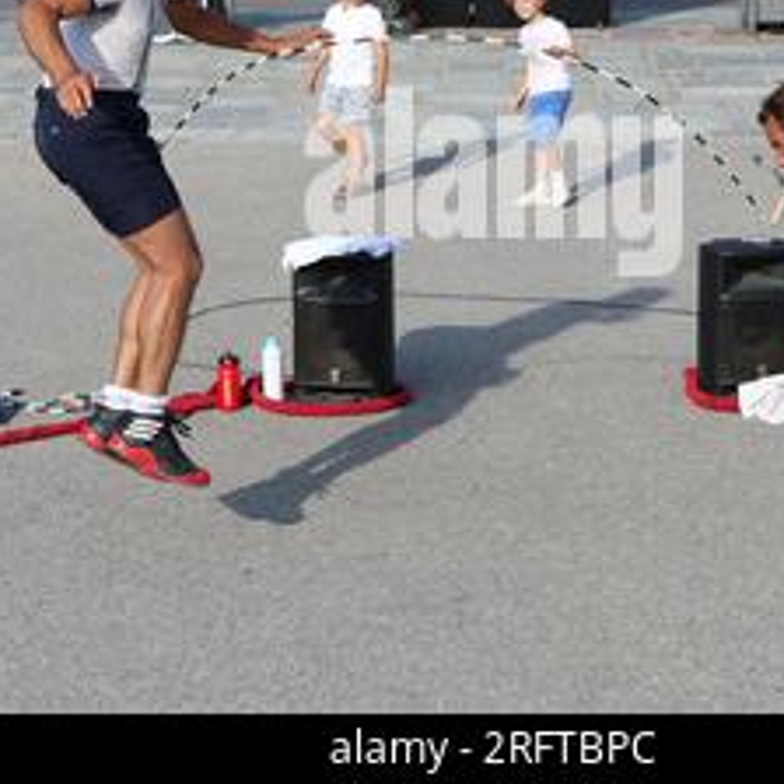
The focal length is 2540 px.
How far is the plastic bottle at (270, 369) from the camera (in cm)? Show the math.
Edge pixels: (269, 336), (274, 402)
Physical span: about 24.2 cm
Apparent span = sqrt((274 - 269)^2 + (402 - 336)^2) = 66 px
Distance = focal length * physical span / apparent span = 2540 * 24.2 / 66 = 931.3 cm
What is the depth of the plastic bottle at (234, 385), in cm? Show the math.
Edge pixels: (231, 353), (238, 409)
Physical span: about 20.6 cm
Apparent span = sqrt((238 - 231)^2 + (409 - 353)^2) = 56 px
Distance = focal length * physical span / apparent span = 2540 * 20.6 / 56 = 934.4 cm
